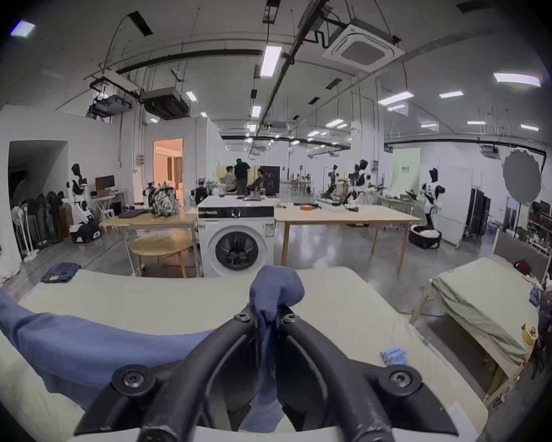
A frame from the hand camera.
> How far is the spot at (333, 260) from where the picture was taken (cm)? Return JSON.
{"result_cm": 250}
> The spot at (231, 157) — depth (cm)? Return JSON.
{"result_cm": 772}
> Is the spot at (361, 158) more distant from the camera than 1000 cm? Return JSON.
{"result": false}
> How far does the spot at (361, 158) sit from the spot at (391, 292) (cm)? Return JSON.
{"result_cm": 545}
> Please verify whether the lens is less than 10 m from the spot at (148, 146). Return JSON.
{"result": true}
